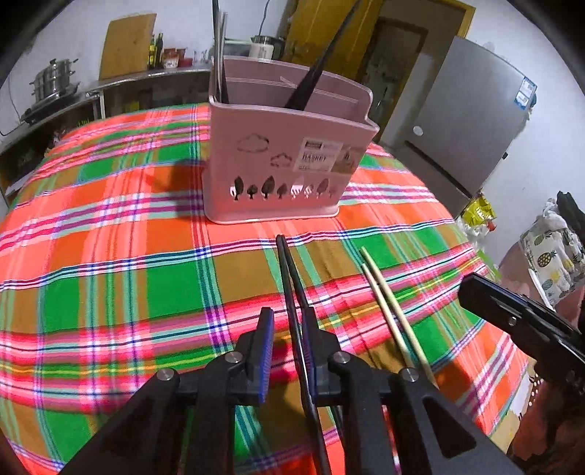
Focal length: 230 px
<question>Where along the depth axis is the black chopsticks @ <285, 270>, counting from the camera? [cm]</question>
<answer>18.4 cm</answer>
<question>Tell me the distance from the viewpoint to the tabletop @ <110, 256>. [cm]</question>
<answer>14.3 cm</answer>
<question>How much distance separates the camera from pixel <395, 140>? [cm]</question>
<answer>248.4 cm</answer>
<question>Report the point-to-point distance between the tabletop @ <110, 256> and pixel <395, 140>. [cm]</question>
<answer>321.4 cm</answer>
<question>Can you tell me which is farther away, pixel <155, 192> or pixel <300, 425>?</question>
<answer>pixel <155, 192></answer>
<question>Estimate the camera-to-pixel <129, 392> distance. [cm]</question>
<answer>9.5 cm</answer>
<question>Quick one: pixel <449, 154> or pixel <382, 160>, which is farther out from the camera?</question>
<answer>pixel <449, 154></answer>
